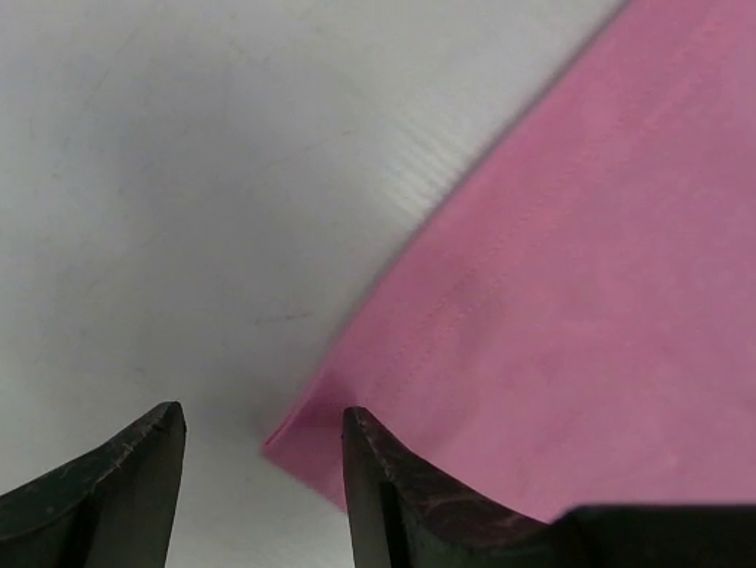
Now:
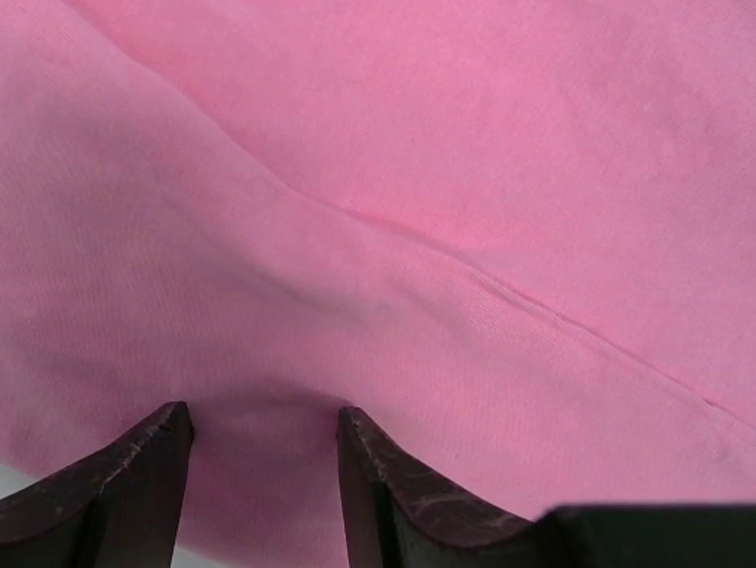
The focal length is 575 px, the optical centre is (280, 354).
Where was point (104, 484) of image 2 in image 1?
on the gripper
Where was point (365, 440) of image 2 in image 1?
on the gripper
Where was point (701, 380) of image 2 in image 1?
out of view
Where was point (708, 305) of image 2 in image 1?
out of view
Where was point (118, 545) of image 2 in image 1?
on the gripper
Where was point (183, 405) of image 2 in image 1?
moved
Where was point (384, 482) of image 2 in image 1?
on the gripper
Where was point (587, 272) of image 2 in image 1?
out of view
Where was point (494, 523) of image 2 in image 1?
on the gripper
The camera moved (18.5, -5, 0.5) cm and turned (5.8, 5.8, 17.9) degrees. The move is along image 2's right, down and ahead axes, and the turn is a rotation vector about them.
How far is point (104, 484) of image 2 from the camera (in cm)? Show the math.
In image 1: it moves with the camera, so can't triangulate
Estimated depth ≈ 9.2 cm
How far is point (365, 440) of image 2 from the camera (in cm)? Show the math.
In image 1: it moves with the camera, so can't triangulate
Estimated depth ≈ 11.5 cm
